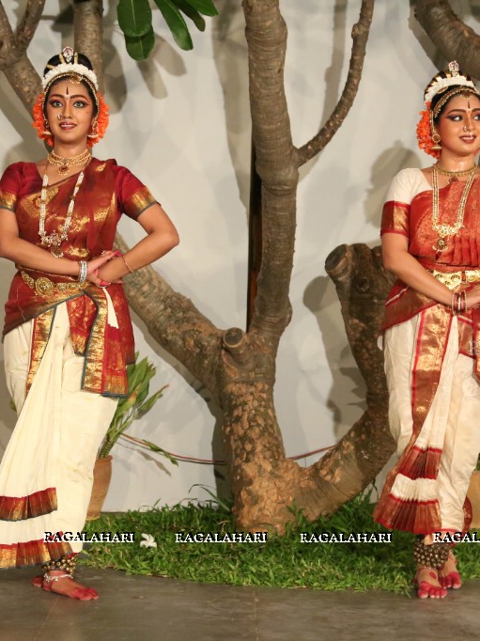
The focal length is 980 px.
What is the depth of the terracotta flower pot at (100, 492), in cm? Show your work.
Edges: (105, 456), (95, 519)
Actual size ≈ 28.2 cm
Apparent size = √((105 - 95)² + (519 - 456)²) = 64 px
Depth = focal length × actual size / apparent size = 980 × 28.2 / 64 = 431.8 cm
